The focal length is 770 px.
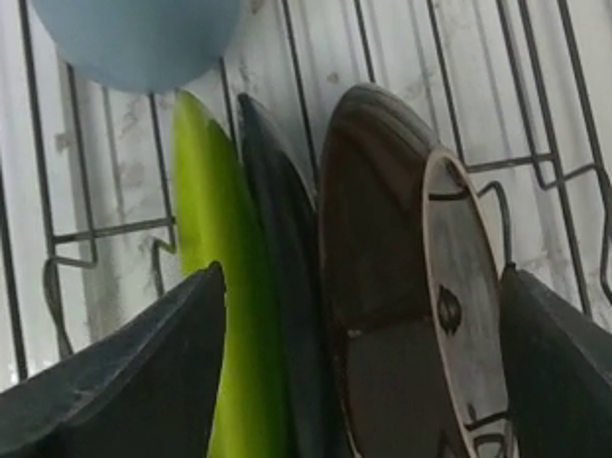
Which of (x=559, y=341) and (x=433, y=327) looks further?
(x=433, y=327)

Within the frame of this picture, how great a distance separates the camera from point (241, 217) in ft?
0.678

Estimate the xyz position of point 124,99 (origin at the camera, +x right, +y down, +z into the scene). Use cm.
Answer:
(-7.7, -5.6, 33.6)

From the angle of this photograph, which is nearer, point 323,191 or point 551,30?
point 323,191

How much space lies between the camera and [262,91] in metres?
0.337

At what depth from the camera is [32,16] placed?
338 millimetres

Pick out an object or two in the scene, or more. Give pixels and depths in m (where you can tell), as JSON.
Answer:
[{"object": "lime green plate", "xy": [235, 360]}, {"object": "brown plate", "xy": [414, 339], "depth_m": 0.200}, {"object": "black plate", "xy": [298, 339]}]

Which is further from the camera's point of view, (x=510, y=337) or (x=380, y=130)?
(x=380, y=130)

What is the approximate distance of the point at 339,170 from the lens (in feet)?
0.698

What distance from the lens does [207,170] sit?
206mm

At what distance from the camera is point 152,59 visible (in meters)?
0.279

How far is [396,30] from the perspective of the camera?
1.120ft

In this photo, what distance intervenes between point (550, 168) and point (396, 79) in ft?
0.261

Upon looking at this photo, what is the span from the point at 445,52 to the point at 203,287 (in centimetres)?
23.9

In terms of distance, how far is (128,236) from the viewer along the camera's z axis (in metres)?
0.330

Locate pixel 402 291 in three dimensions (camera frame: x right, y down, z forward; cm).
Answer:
(2.6, 1.6, 20.3)

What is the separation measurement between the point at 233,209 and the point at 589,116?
20.5 centimetres

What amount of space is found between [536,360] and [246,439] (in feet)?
0.366
